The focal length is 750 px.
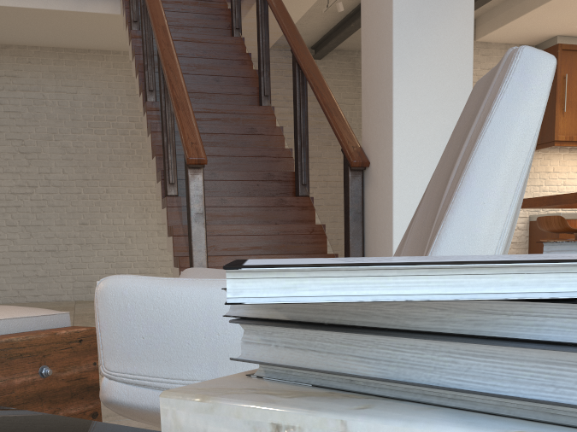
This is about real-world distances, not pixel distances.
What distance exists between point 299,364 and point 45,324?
76.9 inches

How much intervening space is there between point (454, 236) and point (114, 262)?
8.10m

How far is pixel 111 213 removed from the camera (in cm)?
928

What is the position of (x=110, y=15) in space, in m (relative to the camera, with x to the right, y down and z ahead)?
(-1.74, -1.90, 8.08)

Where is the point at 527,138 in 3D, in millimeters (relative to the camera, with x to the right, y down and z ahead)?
(503, -159, 1625)

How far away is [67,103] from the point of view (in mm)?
9226

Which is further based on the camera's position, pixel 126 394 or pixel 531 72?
pixel 531 72

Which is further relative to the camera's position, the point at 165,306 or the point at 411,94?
the point at 411,94

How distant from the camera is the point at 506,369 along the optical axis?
1.05 feet

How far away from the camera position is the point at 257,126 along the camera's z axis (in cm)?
593

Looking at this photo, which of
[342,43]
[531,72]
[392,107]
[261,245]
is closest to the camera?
[531,72]

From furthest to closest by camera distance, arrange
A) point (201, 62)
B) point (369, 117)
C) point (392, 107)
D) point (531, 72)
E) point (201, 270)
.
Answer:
point (201, 62) > point (369, 117) > point (392, 107) > point (201, 270) > point (531, 72)

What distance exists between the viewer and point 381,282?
1.02 ft

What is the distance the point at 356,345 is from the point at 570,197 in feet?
17.1

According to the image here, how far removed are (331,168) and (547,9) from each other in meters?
4.17

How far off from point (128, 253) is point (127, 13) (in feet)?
9.67

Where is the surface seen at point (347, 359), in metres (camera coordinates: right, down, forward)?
(0.03, 0.07, 0.39)

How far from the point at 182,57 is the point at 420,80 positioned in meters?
3.28

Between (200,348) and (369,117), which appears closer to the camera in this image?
(200,348)

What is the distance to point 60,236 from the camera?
9.11 m

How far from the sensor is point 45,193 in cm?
910

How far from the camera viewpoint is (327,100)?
4.77 m

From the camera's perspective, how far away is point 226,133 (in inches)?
231
